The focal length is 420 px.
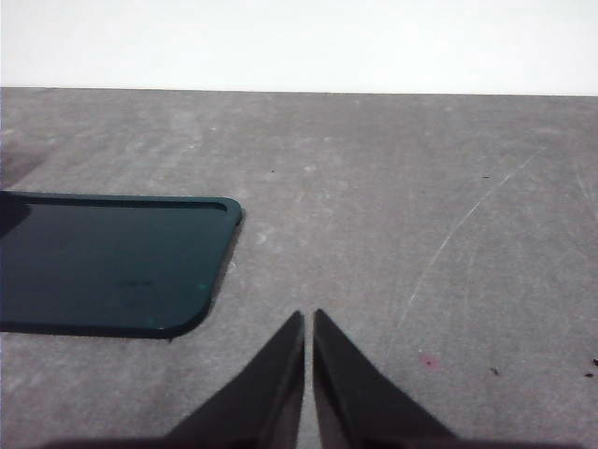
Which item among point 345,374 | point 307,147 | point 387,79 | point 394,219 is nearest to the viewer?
point 345,374

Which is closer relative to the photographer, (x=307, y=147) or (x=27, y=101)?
(x=307, y=147)

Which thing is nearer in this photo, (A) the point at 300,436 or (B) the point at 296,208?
(A) the point at 300,436

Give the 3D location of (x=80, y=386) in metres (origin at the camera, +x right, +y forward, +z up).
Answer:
(-0.127, 0.237, -0.092)

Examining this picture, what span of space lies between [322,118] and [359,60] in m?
0.131

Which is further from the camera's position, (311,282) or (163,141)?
(163,141)

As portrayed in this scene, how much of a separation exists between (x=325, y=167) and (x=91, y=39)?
1.574 ft

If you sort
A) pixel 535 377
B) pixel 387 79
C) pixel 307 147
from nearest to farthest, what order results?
pixel 535 377 → pixel 307 147 → pixel 387 79

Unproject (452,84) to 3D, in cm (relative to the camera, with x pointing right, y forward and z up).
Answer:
(22.8, 65.9, 21.6)

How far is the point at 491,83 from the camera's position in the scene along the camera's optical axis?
0.653 m

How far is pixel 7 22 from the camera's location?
671 mm

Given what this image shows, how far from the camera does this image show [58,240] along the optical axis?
0.348 m

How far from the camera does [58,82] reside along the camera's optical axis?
717 millimetres

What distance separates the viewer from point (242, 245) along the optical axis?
13.67 inches

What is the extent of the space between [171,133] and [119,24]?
24.6 cm

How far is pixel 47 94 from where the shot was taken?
698mm

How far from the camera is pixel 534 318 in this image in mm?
278

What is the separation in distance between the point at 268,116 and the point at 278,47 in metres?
0.128

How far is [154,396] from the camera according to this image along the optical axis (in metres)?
0.233

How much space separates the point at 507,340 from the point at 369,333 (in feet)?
0.279

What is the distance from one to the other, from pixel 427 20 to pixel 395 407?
651mm

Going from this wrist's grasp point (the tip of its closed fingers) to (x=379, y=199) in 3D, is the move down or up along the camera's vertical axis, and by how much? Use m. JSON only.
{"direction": "up", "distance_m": 0.052}

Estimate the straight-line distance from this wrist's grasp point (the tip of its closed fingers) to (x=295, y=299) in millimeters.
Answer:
173

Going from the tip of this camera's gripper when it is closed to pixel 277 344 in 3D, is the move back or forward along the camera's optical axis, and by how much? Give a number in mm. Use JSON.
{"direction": "back", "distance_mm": 24}

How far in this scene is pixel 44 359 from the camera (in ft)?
0.831

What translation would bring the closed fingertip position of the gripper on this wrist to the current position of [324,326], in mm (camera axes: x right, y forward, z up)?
(4, -15, 3)

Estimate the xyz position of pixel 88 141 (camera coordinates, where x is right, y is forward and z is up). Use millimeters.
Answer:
(-273, 530, 102)
